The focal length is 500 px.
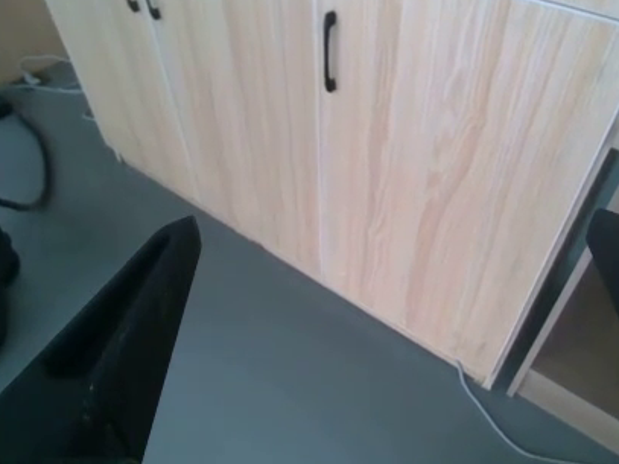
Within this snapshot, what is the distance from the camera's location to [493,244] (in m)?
0.775

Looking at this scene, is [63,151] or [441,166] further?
[63,151]

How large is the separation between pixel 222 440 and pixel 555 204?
0.769 m

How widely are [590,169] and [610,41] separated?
0.158 metres

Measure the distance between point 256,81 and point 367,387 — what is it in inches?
25.91

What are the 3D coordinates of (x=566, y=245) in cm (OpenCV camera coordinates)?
(38.7, 2.1, 72.7)

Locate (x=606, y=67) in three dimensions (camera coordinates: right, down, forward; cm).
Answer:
(32.6, -18.0, 53.3)

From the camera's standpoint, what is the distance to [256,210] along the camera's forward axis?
1.159m

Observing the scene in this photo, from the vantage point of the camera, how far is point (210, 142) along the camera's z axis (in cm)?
110.8

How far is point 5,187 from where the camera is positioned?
1478 mm

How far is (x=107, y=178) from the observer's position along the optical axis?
148.0 cm

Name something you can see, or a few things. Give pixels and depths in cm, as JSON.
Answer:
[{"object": "cabinet", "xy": [469, 149], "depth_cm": 70.3}]

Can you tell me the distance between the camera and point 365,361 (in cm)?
110.2

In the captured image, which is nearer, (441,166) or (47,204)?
(441,166)

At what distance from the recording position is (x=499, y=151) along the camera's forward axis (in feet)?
2.209

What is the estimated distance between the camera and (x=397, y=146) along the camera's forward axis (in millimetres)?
780

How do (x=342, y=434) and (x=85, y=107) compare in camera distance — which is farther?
(x=85, y=107)

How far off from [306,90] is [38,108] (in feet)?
4.049
